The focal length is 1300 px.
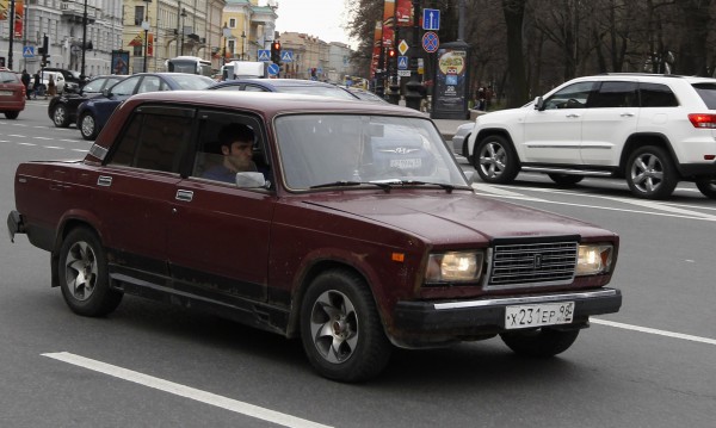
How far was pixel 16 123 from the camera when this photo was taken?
3675 cm

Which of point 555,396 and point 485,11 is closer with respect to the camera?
point 555,396

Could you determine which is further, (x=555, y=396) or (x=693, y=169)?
(x=693, y=169)

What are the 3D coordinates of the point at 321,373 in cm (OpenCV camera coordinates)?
(-19, 82, 669)

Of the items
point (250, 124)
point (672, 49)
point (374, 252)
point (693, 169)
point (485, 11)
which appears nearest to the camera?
point (374, 252)

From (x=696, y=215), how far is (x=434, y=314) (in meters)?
12.0

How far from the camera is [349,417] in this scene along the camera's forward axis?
5941 millimetres

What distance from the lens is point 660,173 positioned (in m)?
19.6

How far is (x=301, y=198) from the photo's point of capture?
6.98m

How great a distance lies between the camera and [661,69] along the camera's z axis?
215 feet

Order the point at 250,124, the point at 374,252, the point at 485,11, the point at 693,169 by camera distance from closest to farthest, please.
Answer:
the point at 374,252
the point at 250,124
the point at 693,169
the point at 485,11

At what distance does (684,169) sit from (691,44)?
82.4ft

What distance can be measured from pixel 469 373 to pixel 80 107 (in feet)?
81.4

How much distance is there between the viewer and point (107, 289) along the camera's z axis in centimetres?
813

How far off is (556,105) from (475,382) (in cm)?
1468

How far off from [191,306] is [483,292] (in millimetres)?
1904

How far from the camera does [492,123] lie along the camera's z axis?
72.6 feet

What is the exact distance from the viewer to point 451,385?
671 cm

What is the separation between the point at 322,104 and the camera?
7629mm

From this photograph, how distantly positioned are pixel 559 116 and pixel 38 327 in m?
14.1

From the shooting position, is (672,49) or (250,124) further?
(672,49)

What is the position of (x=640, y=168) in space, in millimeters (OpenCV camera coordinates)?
(4304, -691, 19891)

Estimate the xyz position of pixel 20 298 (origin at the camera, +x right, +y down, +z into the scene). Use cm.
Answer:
(-233, 58, 900)
